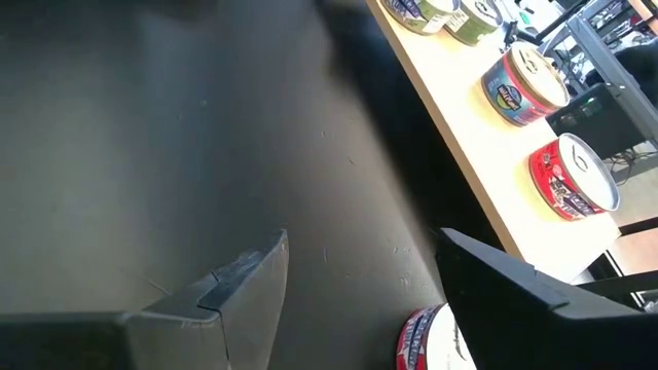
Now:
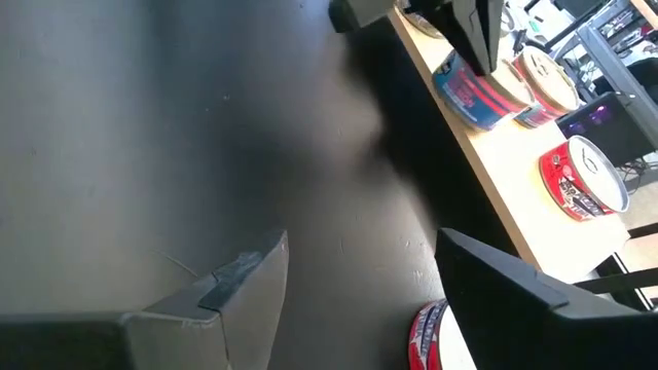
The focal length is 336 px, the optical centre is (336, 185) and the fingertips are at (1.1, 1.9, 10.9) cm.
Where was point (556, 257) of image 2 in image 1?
[547, 258]
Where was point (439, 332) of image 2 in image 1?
[426, 344]
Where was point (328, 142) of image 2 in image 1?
[312, 146]
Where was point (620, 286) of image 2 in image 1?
[615, 290]
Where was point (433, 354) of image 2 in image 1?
[420, 366]
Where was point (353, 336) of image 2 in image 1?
[338, 350]
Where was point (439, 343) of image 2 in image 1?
[427, 356]
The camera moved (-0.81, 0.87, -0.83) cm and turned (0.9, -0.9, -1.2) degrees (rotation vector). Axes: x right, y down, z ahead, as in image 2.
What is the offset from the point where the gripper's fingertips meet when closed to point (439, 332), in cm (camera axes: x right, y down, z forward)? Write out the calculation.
In image 1: (426, 344)
Lens distortion: small
Without the rotation = (426, 344) rotated by (-0.9, 0.9, 1.2) degrees = (429, 353)
Disparity in y = 353 - 332 = 21 px
Pixels from centre = 353 - 185 = 168 px
Depth = (focal length * move down - pixels from centre * move ahead) / disparity = (336 * 0.87 - 168 * (-0.83)) / 21 = (292.32 - (-139.44)) / 21 = 431.76 / 21 = 20.6 cm
Right of the camera = (x - centre x) * depth / focal length = (439 - 336) * 20.6 / 336 = 6.3 cm
Down from the camera = (y - centre y) * depth / focal length = (332 - 185) * 20.6 / 336 = 9.0 cm
Offset = (right, down, depth) - fingertips = (6.3, 9.0, 20.6) - (1.1, 1.9, 10.9) = (5.2, 7.1, 9.7) cm
Would the fingertips close on that exact spot? no
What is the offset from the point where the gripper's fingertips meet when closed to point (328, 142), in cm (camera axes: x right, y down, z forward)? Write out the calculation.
In image 1: (312, 146)
Lens distortion: small
Without the rotation = (312, 146) rotated by (-0.9, 0.9, 1.2) degrees = (318, 151)
Disparity in x = 318 - 328 = -10 px
Pixels from centre = 318 - 336 = -18 px
Depth = (focal length * move right - pixels from centre * move ahead) / disparity = (336 * (-0.81) - (-18) * (-0.83)) / (-10) = (-272.16 - 14.94) / (-10) = -287.1 / (-10) = 28.7 cm
Right of the camera = (x - centre x) * depth / focal length = (328 - 336) * 28.7 / 336 = -0.7 cm
Down from the camera = (y - centre y) * depth / focal length = (142 - 185) * 28.7 / 336 = -3.7 cm
Offset = (right, down, depth) - fingertips = (-0.7, -3.7, 28.7) - (1.1, 1.9, 10.9) = (-1.8, -5.6, 17.8) cm
Would the fingertips close on that exact spot? no
